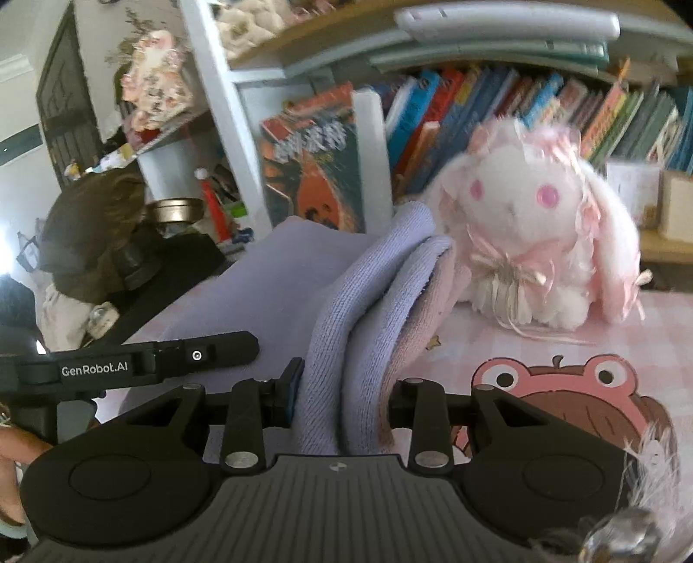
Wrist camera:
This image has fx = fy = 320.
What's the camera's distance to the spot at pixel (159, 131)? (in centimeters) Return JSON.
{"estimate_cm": 55.4}

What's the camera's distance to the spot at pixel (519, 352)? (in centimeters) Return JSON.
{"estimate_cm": 23.0}

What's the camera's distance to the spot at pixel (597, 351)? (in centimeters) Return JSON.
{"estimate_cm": 19.6}

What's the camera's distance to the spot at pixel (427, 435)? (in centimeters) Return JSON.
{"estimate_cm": 6.4}

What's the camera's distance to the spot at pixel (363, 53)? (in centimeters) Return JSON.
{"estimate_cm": 37.3}

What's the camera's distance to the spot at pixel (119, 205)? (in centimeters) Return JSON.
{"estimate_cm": 52.4}

